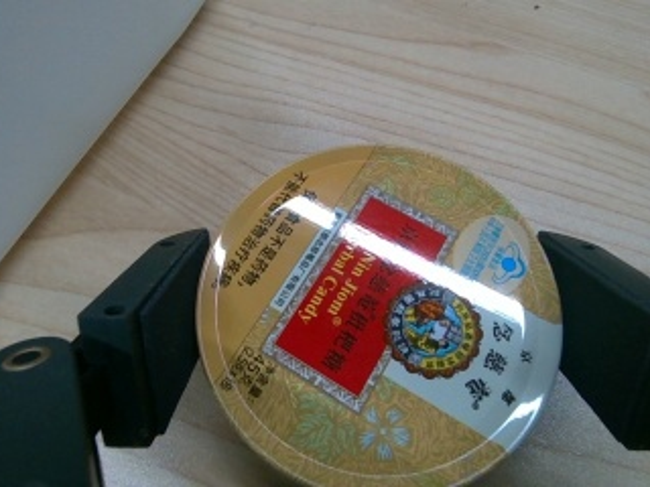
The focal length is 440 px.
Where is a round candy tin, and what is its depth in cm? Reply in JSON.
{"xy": [380, 329], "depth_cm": 7.0}
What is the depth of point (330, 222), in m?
0.08
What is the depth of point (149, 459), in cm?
9.6
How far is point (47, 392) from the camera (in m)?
0.06
